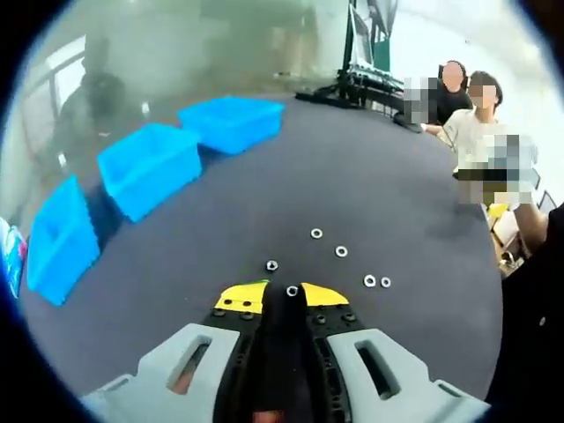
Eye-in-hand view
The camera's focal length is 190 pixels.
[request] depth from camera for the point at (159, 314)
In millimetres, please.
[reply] 93
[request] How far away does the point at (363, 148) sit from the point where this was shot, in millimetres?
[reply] 295
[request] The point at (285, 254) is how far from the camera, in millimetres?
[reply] 142
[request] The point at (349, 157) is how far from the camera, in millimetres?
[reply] 265
